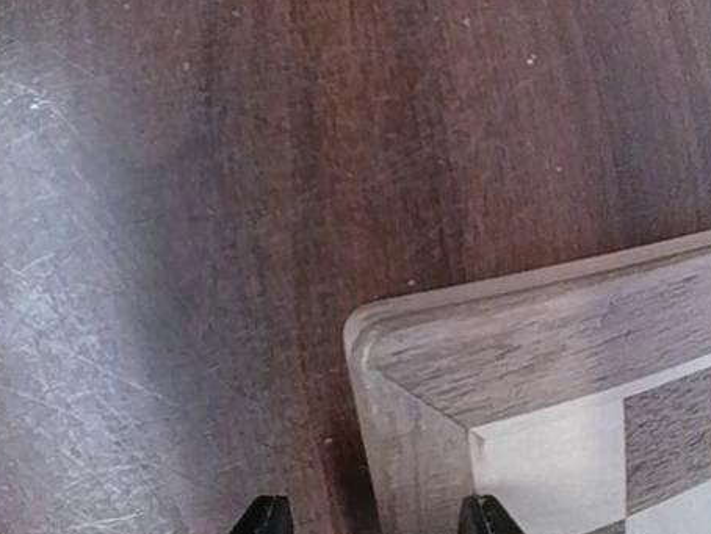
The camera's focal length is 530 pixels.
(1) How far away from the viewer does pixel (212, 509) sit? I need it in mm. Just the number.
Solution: 117
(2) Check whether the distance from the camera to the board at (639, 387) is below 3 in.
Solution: no
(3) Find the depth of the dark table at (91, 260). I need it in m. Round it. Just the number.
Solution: 0.11
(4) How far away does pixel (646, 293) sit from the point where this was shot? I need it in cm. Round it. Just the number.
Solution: 10
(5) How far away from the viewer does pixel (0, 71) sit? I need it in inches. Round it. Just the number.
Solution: 4
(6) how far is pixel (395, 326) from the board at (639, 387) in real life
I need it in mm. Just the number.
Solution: 53
